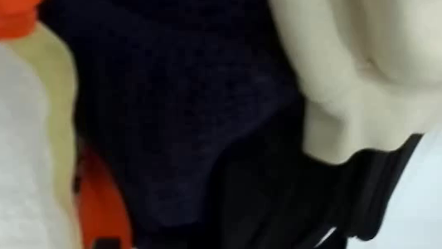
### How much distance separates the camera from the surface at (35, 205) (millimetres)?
318 mm.

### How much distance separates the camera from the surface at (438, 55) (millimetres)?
304 mm.

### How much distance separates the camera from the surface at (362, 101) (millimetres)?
307 mm.

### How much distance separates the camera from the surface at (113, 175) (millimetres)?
357 mm.

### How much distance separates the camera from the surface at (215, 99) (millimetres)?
276 mm.

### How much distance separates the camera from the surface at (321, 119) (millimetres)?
322 mm.

